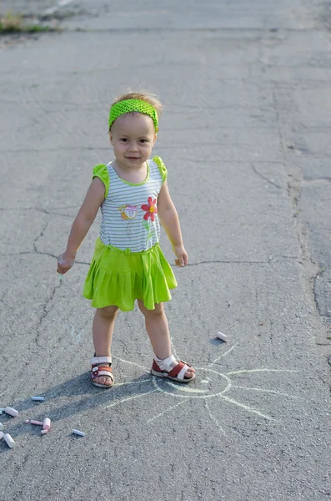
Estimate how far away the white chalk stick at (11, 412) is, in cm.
347.3
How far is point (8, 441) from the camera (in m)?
3.281
